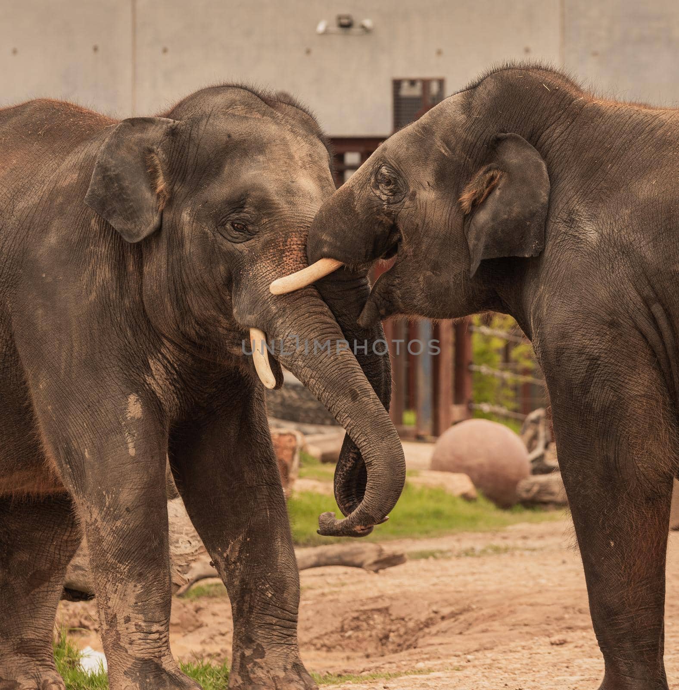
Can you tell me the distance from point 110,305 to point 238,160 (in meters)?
0.75

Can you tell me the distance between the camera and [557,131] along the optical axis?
4.00m

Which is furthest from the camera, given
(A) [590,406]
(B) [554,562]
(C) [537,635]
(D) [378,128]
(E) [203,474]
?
(D) [378,128]

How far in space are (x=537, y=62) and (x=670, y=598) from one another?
3948mm

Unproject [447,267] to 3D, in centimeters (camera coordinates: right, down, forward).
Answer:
(41, -30, 419)

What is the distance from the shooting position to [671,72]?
19.5 m

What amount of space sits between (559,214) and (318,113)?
49.9 feet

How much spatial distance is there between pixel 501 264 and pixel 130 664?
2.00 metres

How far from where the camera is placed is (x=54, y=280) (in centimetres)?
420

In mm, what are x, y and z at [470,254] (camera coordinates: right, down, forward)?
(488, -338, 4090)

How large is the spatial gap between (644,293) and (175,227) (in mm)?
1797

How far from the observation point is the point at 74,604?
22.5 ft

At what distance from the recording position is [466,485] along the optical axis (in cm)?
1208

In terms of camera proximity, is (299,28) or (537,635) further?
(299,28)

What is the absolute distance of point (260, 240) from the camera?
4.18 meters

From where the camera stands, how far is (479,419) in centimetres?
1341

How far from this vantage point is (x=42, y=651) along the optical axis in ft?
16.5

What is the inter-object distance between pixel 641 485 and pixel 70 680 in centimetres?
293

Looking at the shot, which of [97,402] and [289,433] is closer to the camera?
[97,402]

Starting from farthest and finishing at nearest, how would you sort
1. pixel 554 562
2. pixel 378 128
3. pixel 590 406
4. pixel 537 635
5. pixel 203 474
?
1. pixel 378 128
2. pixel 554 562
3. pixel 537 635
4. pixel 203 474
5. pixel 590 406

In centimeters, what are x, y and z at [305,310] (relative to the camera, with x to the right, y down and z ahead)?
(-13, -13, 407)

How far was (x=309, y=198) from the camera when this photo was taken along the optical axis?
4254 mm

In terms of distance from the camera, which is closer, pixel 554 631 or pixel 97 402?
pixel 97 402
